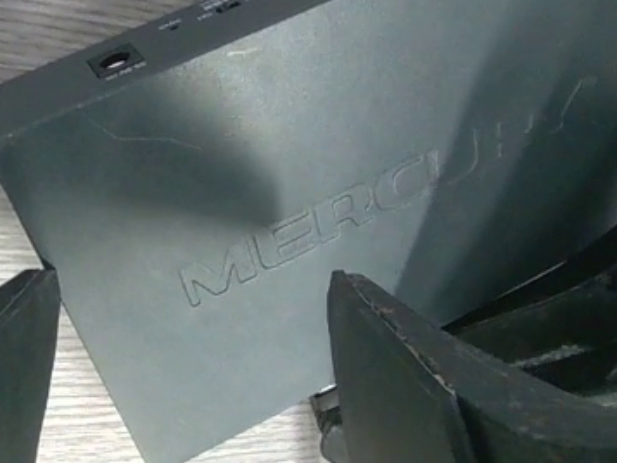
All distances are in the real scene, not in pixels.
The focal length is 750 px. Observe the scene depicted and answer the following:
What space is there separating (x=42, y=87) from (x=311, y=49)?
52 millimetres

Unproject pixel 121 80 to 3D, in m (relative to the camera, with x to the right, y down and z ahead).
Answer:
(-0.034, -0.028, 0.132)

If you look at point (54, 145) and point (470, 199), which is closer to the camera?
point (54, 145)

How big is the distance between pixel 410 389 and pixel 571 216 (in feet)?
0.427

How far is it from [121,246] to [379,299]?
0.175ft

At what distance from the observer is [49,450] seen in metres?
0.196

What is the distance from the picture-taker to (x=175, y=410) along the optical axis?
6.90 inches

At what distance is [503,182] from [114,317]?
99 mm

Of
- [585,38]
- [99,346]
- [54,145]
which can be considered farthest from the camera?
[585,38]

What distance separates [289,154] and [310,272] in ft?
0.105

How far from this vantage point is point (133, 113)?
13.3 centimetres

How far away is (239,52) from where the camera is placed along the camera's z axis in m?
0.138

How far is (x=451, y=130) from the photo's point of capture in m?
0.173

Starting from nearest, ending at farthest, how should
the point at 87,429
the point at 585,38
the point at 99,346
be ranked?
the point at 99,346
the point at 585,38
the point at 87,429

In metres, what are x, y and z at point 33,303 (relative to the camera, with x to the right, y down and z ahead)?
(-0.046, 0.012, 0.121)

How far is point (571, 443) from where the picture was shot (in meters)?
0.065

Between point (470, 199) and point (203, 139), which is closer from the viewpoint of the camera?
point (203, 139)

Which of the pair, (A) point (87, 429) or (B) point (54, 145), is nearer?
(B) point (54, 145)

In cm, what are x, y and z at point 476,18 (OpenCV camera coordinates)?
(3.4, -4.5, 16.0)

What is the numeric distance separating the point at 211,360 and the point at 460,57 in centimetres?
8.7

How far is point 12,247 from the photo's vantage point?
0.162 metres

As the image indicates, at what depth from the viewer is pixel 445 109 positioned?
169mm

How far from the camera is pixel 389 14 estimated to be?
5.88 inches
